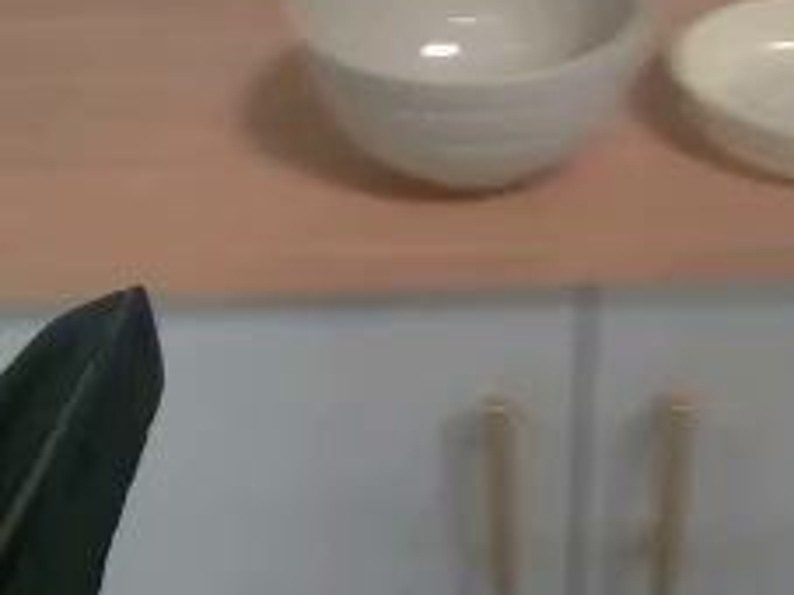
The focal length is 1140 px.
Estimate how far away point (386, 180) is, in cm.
47.8
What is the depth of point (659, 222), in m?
0.450
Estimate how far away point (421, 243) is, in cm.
44.7
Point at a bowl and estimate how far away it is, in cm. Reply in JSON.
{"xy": [470, 26], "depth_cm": 50.1}
